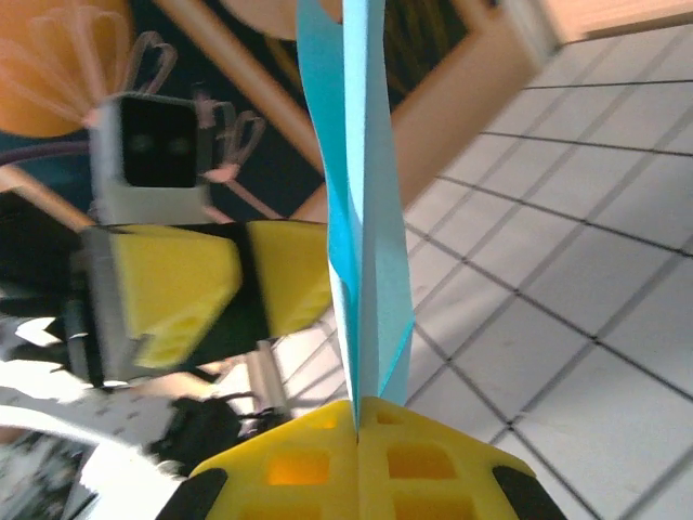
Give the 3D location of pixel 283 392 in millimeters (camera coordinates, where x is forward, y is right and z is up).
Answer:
(618, -91, -185)

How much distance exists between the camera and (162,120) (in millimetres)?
198

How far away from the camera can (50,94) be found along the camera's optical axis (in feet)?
1.90

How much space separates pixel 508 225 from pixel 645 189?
0.14 metres

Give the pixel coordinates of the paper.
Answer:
(363, 217)

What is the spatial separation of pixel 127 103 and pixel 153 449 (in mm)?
345

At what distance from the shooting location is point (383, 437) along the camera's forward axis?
0.07 meters

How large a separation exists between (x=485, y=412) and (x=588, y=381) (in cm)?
8.9

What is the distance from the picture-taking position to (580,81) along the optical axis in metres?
0.60

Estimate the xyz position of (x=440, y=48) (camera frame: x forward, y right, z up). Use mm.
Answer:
(712, 158, 363)

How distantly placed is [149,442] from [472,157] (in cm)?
57.9

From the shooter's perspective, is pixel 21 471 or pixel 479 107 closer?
pixel 479 107

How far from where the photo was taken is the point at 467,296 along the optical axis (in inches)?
19.15

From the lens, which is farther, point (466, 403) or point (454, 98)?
point (454, 98)

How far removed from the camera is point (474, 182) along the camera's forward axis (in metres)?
0.62

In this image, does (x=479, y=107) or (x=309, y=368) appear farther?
(x=479, y=107)

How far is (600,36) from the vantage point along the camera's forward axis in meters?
0.65

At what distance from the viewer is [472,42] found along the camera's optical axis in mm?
725
